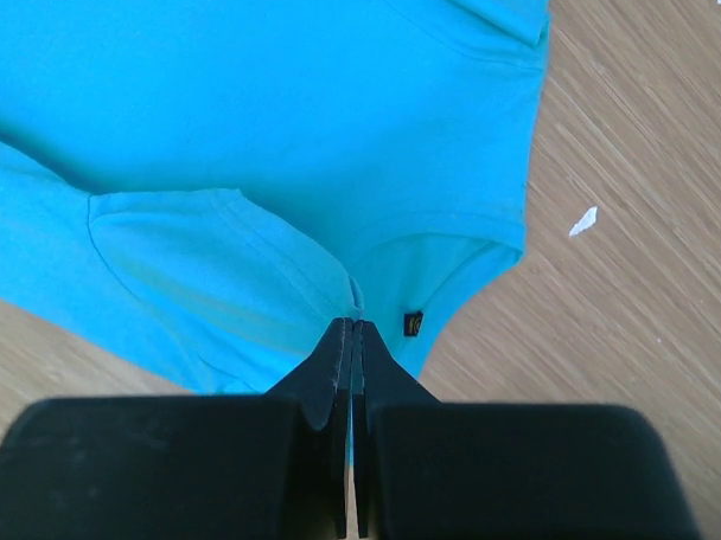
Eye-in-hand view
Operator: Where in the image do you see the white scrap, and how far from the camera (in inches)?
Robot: (x=584, y=220), 13.6 inches
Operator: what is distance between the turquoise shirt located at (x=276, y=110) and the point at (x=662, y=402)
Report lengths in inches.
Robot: 14.7 inches
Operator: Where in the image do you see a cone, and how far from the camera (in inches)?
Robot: No cone visible
